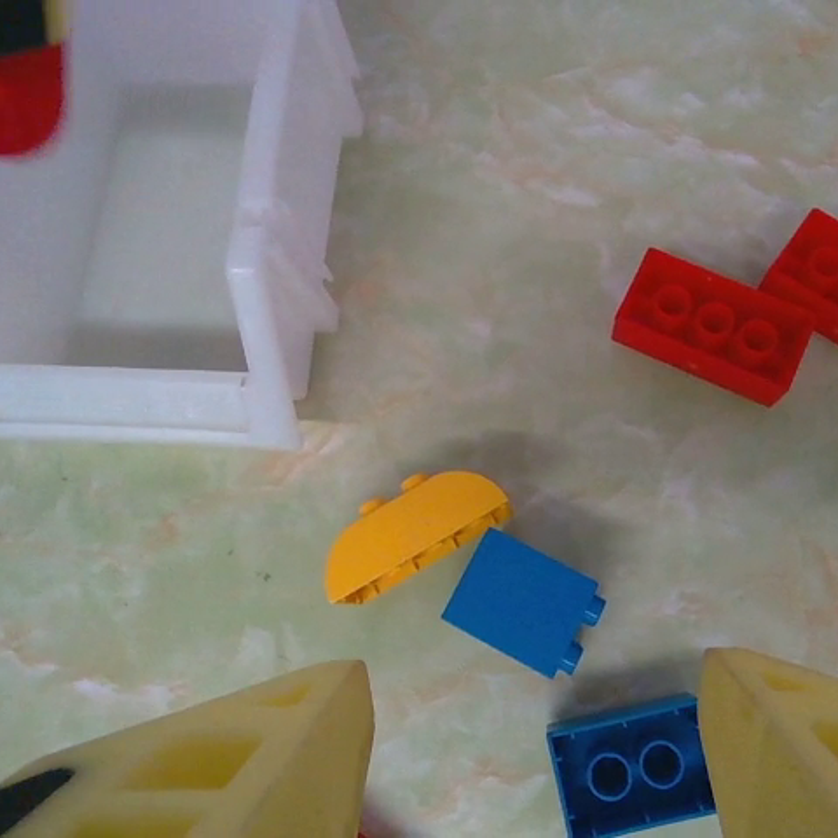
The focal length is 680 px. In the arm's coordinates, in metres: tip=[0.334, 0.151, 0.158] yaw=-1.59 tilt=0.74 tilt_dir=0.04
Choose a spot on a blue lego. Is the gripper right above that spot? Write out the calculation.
Blue lego: pixel (522, 599)
Going straight down, the gripper lands at: (558, 659)
Offset right in the picture ≈ -0.010 m
Offset up in the picture ≈ 0.018 m
Picture right, in the arm's axes = (cos(yaw), sin(yaw)) = (cos(-1.59), sin(-1.59)) = (-0.019, -1.000)
Picture up, in the arm's axes = (-sin(yaw), cos(yaw)) = (1.000, -0.019)
Move = offset right × picture right + offset up × picture up = -0.010 × (-0.019, -1.000) + 0.018 × (1.000, -0.019) = (0.018, 0.010) m
Goal = tip + move = (0.334, 0.151) + (0.018, 0.010) = (0.352, 0.161) m
Distance to move = √(0.018² + 0.010²) = 0.021 m
Lined up (within 0.02 m)? 0.021 ≥ 0.02, so no
